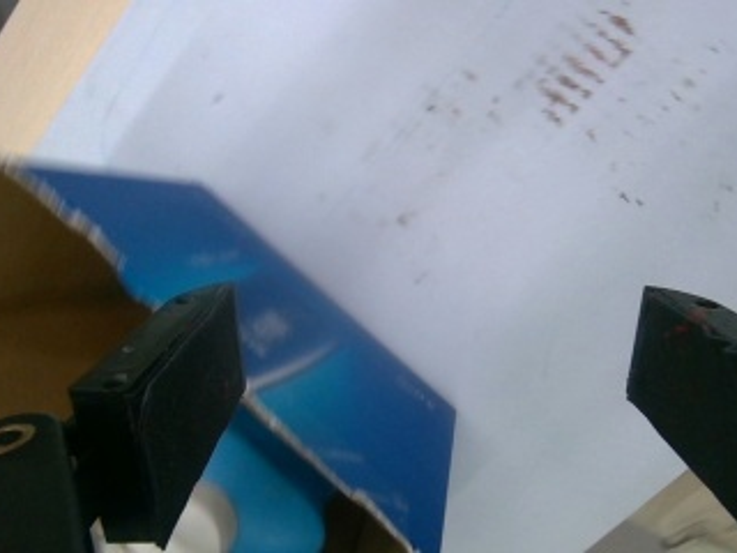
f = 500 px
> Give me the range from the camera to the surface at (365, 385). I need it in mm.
Roughly 286 mm from the viewpoint.
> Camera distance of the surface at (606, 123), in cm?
The camera is 30.9 cm from the surface at (606, 123).
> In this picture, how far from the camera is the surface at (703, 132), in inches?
Depth: 11.8 in.
